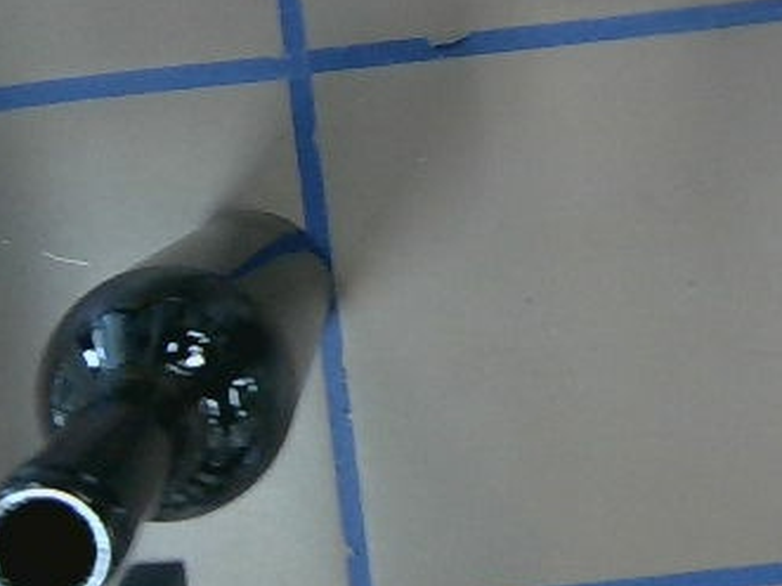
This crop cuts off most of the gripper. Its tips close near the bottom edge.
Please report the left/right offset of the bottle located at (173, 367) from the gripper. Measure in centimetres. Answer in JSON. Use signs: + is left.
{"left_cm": 8.1}

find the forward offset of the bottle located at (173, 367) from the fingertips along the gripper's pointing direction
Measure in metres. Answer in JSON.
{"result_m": 0.128}

